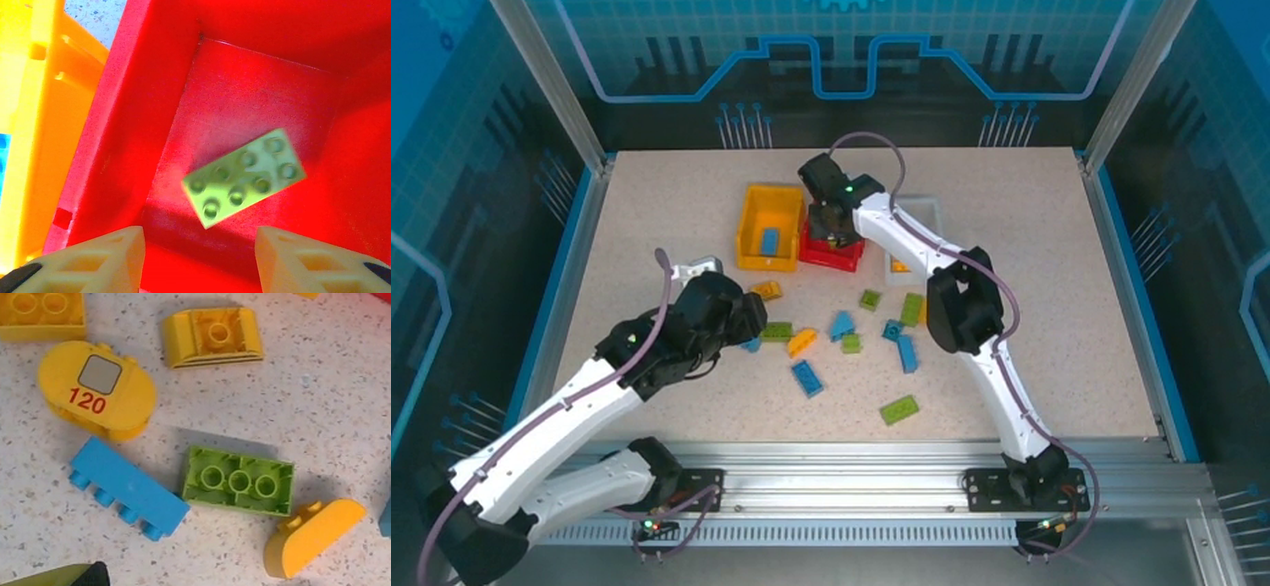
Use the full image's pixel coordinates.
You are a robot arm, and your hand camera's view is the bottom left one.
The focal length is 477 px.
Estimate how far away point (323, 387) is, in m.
0.33
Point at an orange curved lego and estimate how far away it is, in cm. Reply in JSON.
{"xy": [312, 535], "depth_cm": 26.8}
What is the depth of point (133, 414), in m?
0.26
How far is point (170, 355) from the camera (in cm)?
29.5
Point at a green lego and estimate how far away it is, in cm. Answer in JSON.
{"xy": [237, 479], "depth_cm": 27.9}
